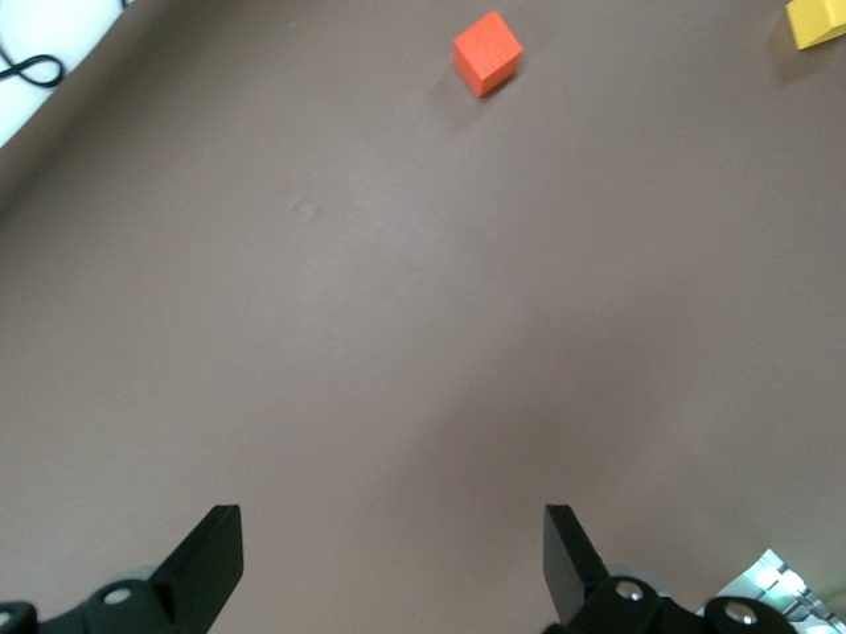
The orange cube is approximately 6.3 centimeters in width.
Of the pair the table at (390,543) and the orange cube, the one farther out is the table.
The orange cube at (488,53) and the table are 53.3 centimeters apart.
